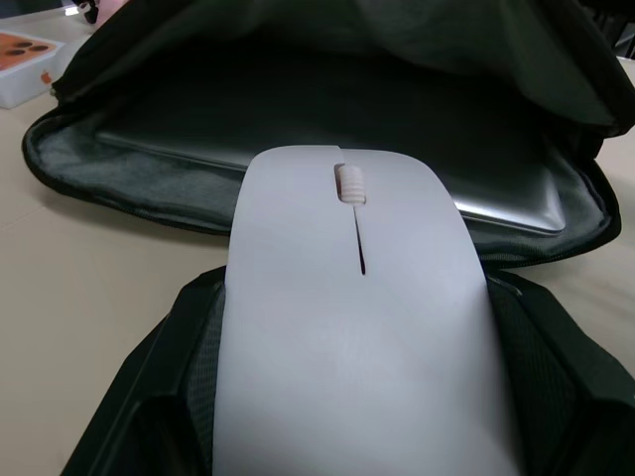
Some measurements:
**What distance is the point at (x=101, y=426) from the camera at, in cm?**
About 5.3 cm.

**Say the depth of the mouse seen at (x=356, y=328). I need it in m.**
About 0.070 m.

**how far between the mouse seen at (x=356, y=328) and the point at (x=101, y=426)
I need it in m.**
About 0.042 m.

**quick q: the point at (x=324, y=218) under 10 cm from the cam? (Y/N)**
Y.

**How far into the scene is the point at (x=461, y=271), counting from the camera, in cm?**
About 8.0 cm.

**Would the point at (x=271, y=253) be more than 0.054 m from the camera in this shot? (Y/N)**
Y.

